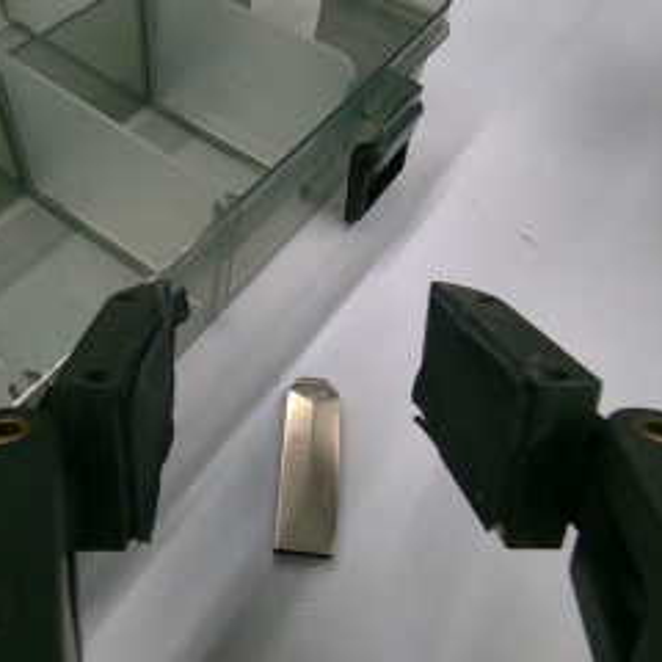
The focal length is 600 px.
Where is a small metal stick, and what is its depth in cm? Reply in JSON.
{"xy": [313, 470], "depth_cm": 12.4}
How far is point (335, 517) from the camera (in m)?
0.120
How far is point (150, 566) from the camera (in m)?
0.116
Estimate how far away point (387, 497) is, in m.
0.127
